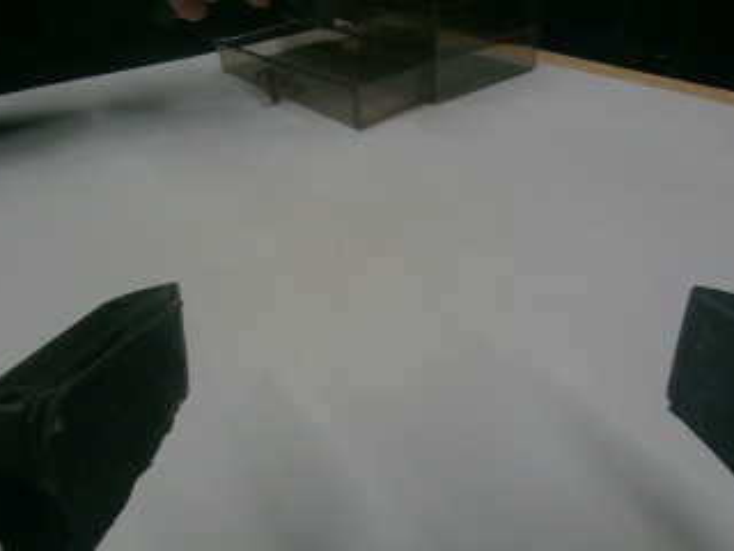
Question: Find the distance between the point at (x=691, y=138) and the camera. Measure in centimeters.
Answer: approx. 32.6 cm

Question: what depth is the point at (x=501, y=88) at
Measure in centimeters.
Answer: approx. 41.9 cm

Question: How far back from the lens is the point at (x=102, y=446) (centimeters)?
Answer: approx. 6.8 cm

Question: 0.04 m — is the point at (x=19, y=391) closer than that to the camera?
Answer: no

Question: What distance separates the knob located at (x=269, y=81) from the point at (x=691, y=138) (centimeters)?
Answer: approx. 32.8 cm

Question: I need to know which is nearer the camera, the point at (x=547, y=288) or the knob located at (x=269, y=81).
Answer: the point at (x=547, y=288)

